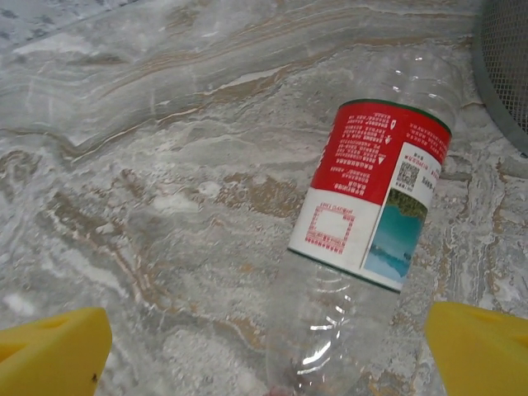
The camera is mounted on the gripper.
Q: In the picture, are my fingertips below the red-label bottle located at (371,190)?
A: Yes.
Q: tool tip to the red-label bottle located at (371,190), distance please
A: About 3.6 inches.
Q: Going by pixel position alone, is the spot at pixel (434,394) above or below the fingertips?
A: Below.
